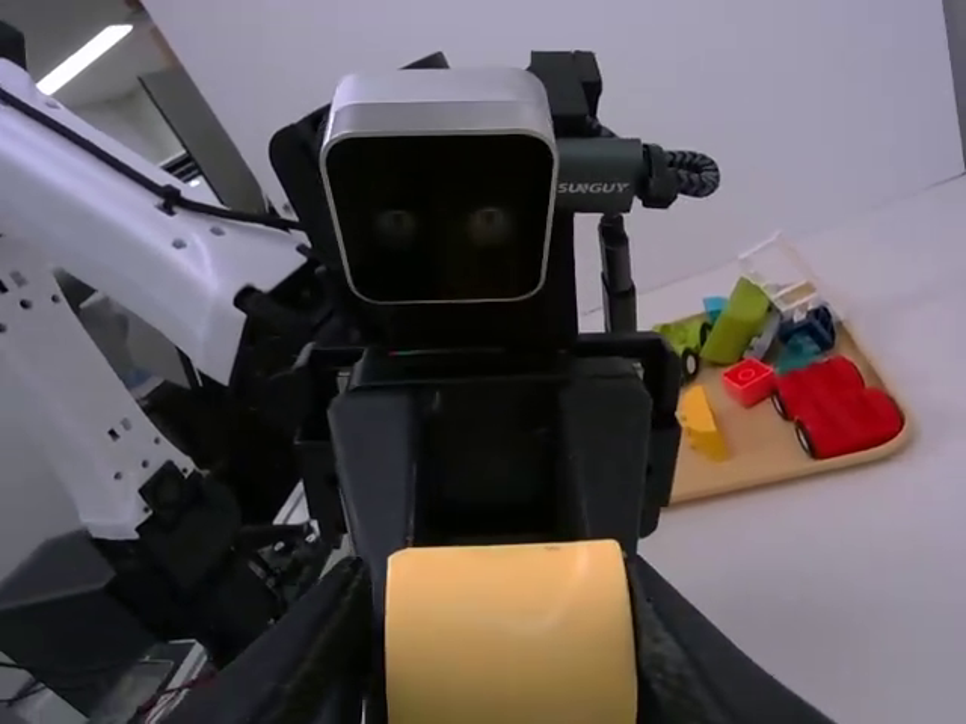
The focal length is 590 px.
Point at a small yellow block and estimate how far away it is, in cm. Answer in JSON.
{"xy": [696, 415], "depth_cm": 47.4}
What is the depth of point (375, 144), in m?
0.105
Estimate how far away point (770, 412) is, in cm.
48.0
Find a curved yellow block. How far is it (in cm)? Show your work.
Pixel: (507, 634)
Edge pixels: (385, 632), (633, 632)
Apparent size = 633 - 385 = 248 px
Actual size ~ 3.2 cm
Depth = focal length * actual size / apparent size = 590 * 3.2 / 248 = 7.6 cm
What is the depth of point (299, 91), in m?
0.683
